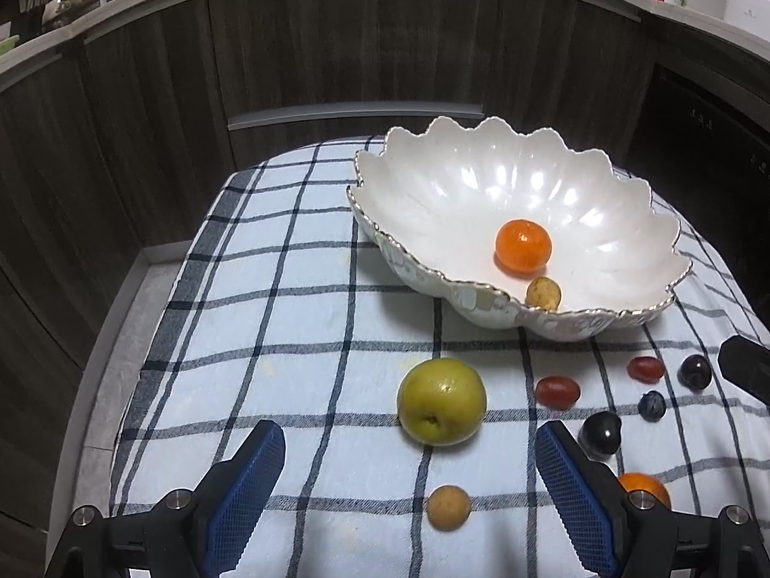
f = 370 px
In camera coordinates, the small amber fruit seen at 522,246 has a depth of two hundred sixty-five millimetres.
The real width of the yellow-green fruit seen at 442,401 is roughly forty-five millimetres.
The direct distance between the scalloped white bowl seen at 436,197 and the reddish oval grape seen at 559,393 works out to two hundred twenty-one millimetres.
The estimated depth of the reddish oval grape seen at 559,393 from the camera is two hundred twelve millimetres.
